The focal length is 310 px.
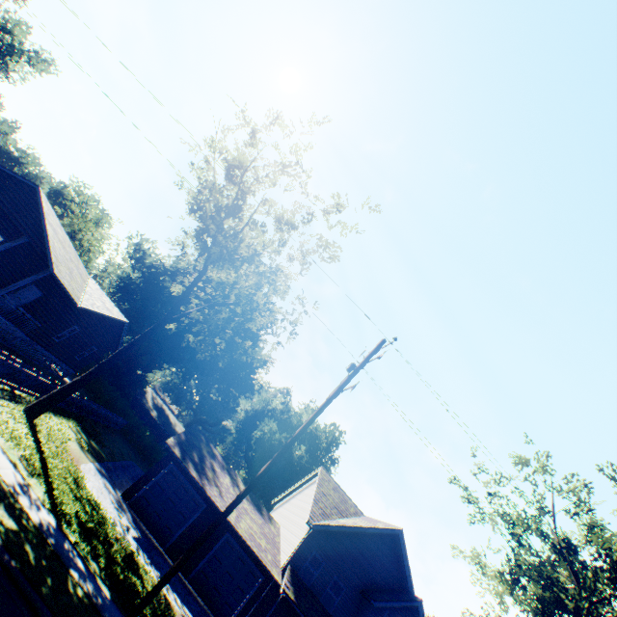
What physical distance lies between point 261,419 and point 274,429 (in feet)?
27.9

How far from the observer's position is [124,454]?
28766 mm

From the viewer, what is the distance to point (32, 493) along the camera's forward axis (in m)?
9.59

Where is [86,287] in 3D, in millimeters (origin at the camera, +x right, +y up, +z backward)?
(-17580, 1640, -24406)

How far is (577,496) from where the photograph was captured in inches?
682

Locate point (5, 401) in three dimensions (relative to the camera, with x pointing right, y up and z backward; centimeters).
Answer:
(-1290, -396, -1312)

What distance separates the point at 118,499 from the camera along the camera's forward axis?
56.2 ft

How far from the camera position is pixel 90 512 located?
1257cm

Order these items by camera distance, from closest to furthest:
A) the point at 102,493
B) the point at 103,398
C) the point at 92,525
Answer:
the point at 92,525
the point at 102,493
the point at 103,398

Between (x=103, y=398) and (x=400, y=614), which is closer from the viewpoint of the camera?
(x=400, y=614)

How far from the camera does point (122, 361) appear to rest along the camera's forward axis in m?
43.7

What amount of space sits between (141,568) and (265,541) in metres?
9.46

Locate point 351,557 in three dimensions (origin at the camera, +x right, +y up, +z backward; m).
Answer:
(2.89, -16.77, -20.77)

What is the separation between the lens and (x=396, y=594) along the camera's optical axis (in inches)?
784

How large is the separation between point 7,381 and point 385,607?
24.6m

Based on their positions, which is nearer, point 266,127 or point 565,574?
point 266,127

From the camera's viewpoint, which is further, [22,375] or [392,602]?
[392,602]

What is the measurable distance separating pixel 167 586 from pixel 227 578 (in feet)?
17.4

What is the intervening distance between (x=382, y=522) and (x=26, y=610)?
23.6 m

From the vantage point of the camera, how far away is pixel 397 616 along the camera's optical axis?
19.3 meters

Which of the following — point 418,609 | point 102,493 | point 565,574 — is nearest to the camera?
point 102,493

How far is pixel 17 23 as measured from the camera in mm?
63781

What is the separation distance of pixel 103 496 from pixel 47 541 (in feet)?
26.6
